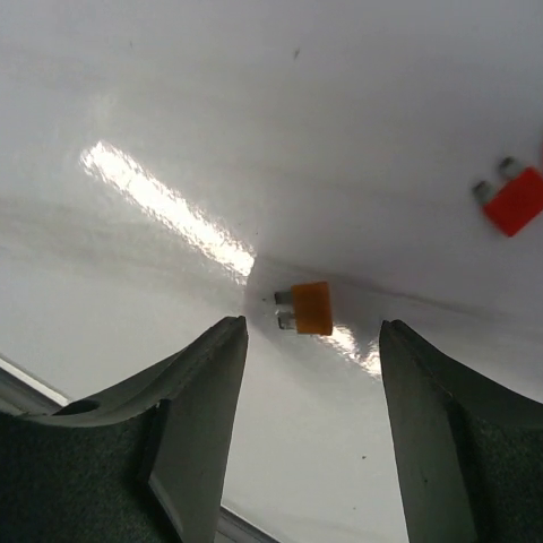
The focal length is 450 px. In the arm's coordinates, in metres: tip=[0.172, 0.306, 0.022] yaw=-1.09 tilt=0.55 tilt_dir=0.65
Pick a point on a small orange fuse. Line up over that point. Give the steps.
Small orange fuse: pixel (303, 311)
Where the gripper would land: (306, 320)
Error right in the picture ≈ -0.001 m
Error up in the picture ≈ 0.003 m
Picture right, in the arm's axes = (cos(yaw), sin(yaw)) = (cos(-1.09), sin(-1.09)) = (0.462, -0.887)
Picture up, in the arm's axes = (-sin(yaw), cos(yaw)) = (0.887, 0.462)
Move = error right × picture right + error up × picture up = -0.001 × (0.462, -0.887) + 0.003 × (0.887, 0.462) = (0.002, 0.002) m
Goal = tip + move = (0.172, 0.306) + (0.002, 0.002) = (0.174, 0.308) m
Length of the move = √(0.002² + 0.002²) = 0.003 m
Lined up before moving (within 0.02 m)? 0.003 < 0.02, so yes
